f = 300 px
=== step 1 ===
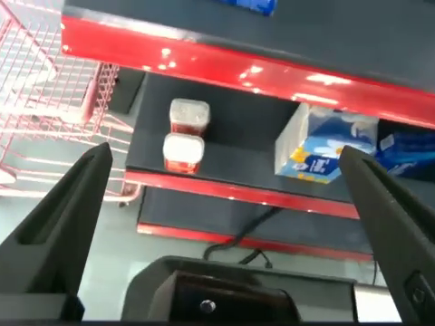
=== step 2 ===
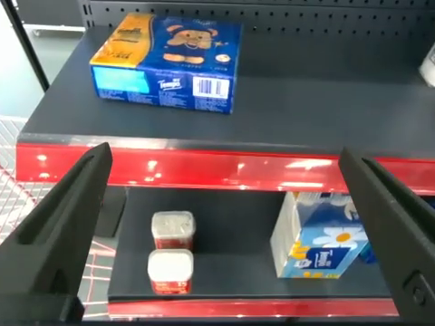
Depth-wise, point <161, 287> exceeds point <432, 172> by 261 mm.
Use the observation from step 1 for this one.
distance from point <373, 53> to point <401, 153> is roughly 382 mm
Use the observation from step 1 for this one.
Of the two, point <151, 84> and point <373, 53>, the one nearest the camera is point <373, 53>.
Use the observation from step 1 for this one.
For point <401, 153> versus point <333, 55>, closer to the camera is point <333, 55>.
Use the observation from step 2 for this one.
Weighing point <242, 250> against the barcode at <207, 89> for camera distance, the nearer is the barcode at <207, 89>.
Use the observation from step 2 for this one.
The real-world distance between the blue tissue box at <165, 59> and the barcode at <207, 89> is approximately 58 mm.
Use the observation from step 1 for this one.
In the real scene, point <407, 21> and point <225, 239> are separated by 886 mm, point to point.
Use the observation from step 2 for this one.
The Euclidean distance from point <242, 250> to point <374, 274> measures 297 mm.
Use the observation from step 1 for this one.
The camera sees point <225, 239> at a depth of 1110 mm.
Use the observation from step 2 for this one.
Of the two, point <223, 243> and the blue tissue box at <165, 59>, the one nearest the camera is the blue tissue box at <165, 59>.
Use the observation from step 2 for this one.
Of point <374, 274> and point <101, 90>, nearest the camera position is point <101, 90>.
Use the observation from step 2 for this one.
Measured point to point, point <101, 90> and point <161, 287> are 409 mm apart.
